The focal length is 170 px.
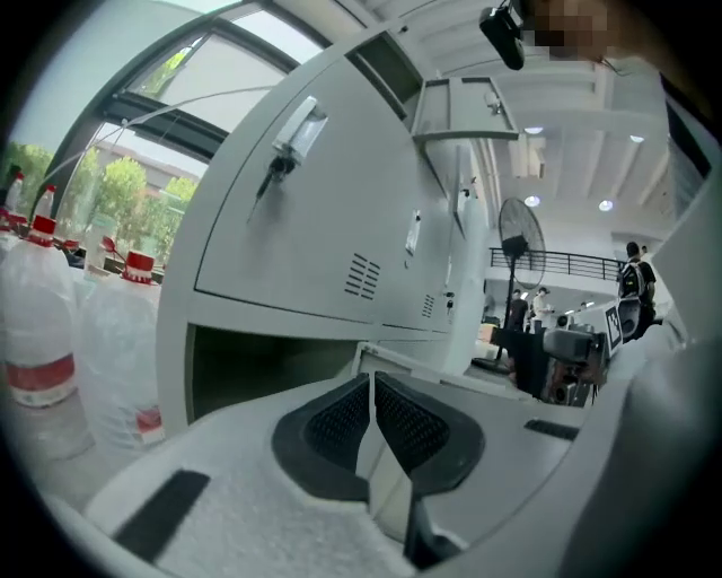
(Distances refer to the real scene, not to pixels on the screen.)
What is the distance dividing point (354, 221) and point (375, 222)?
0.150 ft

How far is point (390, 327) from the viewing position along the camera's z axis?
345 mm

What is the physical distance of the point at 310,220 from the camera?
190 mm

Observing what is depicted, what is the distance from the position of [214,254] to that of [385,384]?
0.17m

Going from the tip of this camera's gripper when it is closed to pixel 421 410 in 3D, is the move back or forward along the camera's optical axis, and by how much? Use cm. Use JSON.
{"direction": "back", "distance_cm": 4.4}

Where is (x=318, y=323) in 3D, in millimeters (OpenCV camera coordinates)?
(-63, 44, 217)

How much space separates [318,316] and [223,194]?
0.17 metres

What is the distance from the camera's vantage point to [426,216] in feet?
1.34

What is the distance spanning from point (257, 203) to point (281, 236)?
42mm

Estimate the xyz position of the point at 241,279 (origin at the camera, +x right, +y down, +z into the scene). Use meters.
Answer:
(-0.121, -0.010, 0.144)

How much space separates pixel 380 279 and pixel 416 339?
0.24 metres

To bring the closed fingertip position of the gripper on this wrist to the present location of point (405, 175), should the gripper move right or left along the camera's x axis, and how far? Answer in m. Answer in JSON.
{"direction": "right", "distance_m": 0.073}

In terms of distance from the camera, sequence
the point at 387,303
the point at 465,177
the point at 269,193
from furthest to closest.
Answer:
the point at 465,177, the point at 387,303, the point at 269,193

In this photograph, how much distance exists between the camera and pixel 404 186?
321 mm

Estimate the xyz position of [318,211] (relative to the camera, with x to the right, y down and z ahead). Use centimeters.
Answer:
(-5.9, -9.6, 19.5)

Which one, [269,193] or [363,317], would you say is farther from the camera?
[363,317]

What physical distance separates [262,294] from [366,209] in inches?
7.53

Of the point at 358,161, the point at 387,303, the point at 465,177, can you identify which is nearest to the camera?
the point at 358,161

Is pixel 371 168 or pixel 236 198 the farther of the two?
pixel 371 168

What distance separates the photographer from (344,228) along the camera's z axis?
0.23m

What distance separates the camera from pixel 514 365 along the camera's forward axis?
185mm

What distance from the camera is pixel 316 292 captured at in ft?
0.69

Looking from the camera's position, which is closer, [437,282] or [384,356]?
[384,356]

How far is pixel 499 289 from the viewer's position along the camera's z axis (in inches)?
190.20

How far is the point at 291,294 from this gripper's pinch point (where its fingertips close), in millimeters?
130

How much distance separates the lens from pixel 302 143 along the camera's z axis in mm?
160

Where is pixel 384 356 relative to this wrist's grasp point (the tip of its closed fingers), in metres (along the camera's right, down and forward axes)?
(0.020, 0.055, 0.156)
